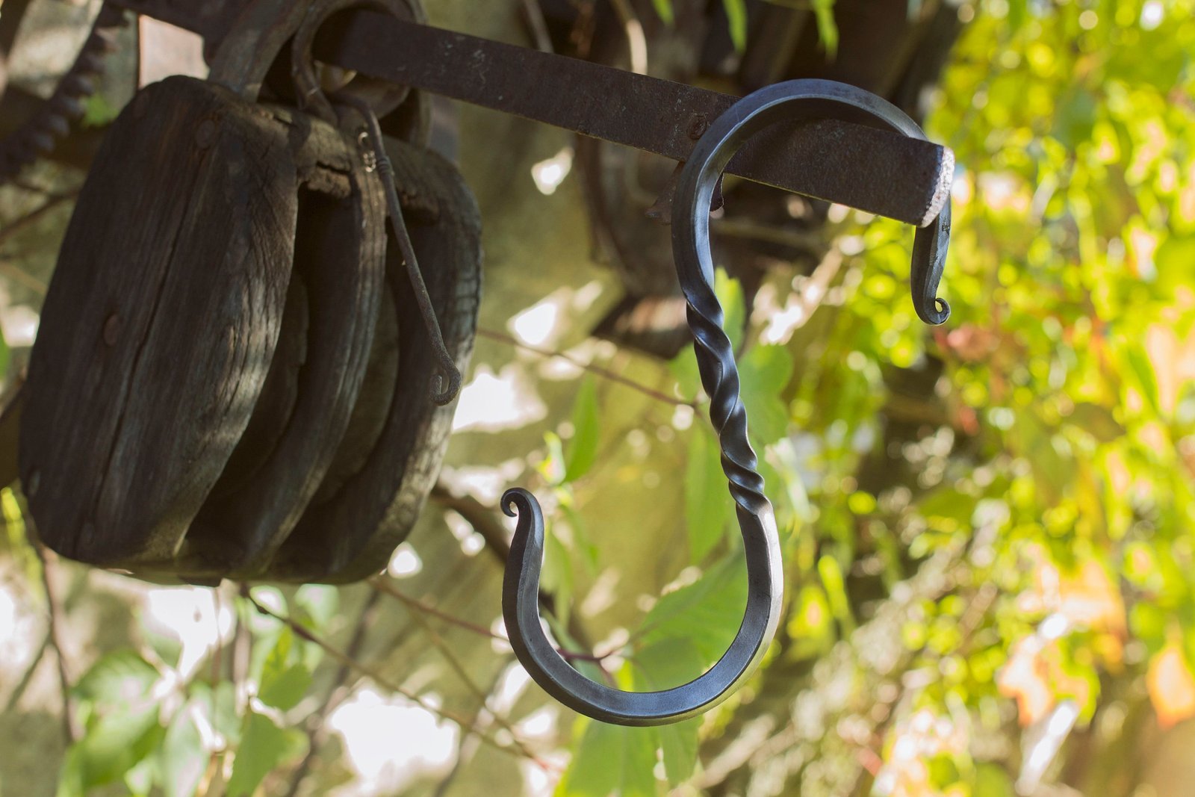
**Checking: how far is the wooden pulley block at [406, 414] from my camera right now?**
50.5cm

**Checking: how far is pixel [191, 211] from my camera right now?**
48.4cm

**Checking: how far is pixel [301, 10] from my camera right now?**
50.3cm

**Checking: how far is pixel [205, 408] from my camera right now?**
46.6cm

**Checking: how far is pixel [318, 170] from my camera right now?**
49.1cm

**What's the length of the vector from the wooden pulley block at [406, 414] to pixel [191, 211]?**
9.2cm

